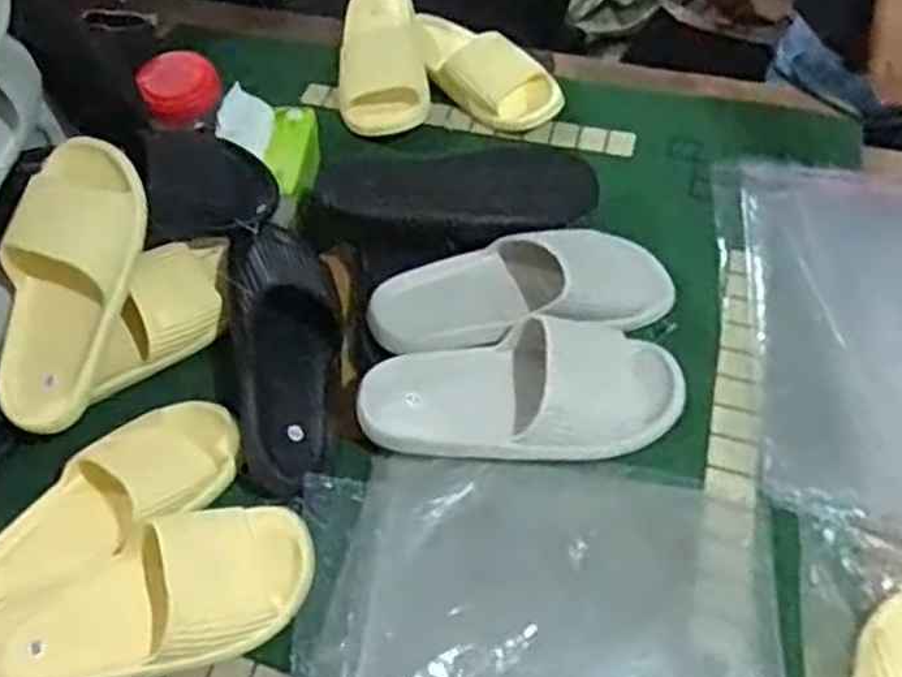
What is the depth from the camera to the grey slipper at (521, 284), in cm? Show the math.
Opposite edges: (367, 306), (670, 276)
Real size across the view: about 28.7 cm
Apparent size = sqrt((670 - 367)^2 + (306 - 276)^2) = 304 px
Focal length: about 890 px
Depth = focal length * real size / apparent size = 890 * 28.7 / 304 = 84.0 cm
